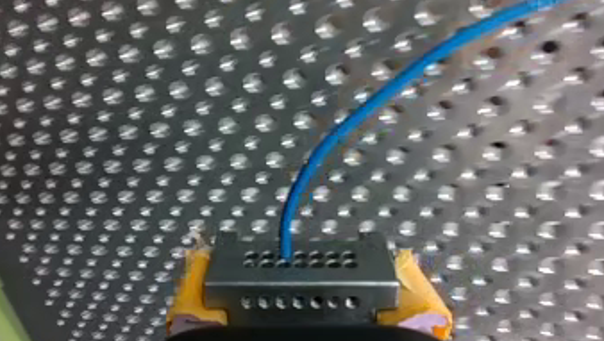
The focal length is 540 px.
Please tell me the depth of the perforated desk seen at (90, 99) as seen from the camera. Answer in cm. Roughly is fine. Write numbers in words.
Twenty-eight centimetres.
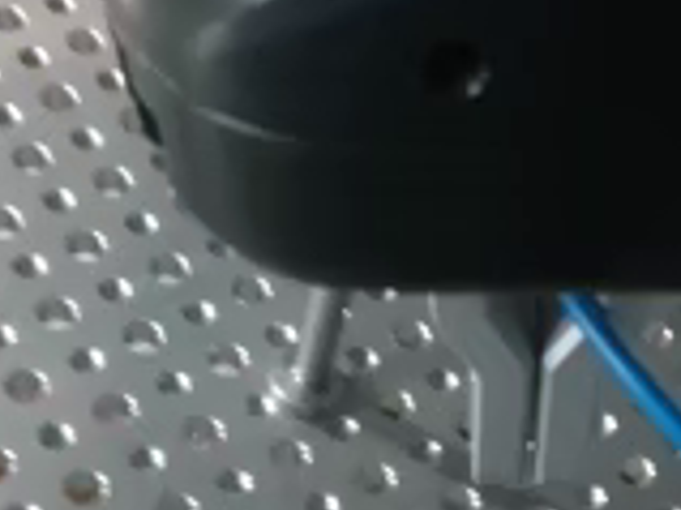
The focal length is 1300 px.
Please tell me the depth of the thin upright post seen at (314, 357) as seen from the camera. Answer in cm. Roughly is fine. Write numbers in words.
Twenty-nine centimetres.
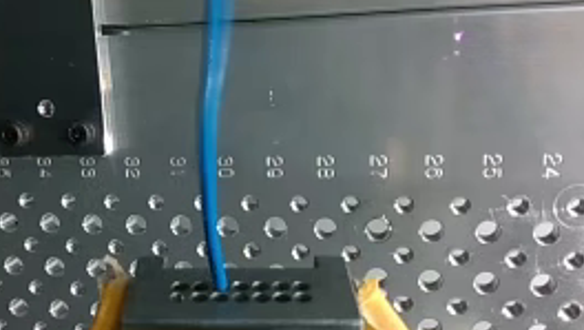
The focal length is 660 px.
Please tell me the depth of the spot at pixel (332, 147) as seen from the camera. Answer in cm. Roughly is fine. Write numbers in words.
Twenty-six centimetres.
